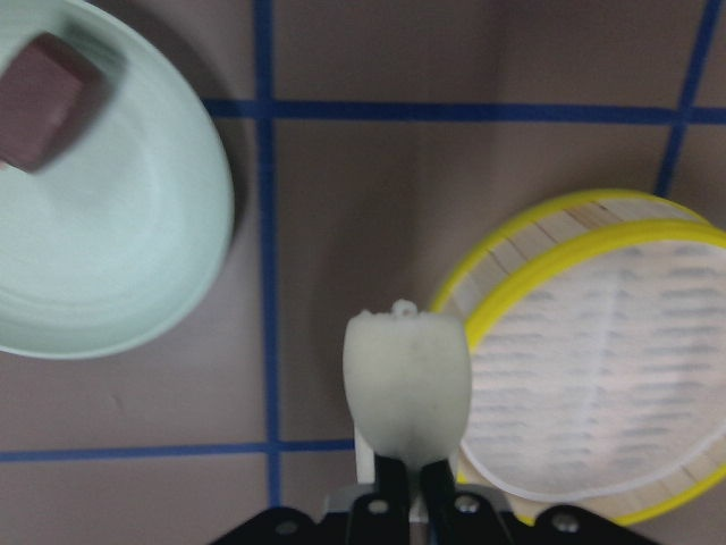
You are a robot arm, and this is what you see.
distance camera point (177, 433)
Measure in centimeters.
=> 36.8 centimeters
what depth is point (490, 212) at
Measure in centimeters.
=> 32.1 centimeters
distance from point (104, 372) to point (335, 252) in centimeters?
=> 17.2 centimeters
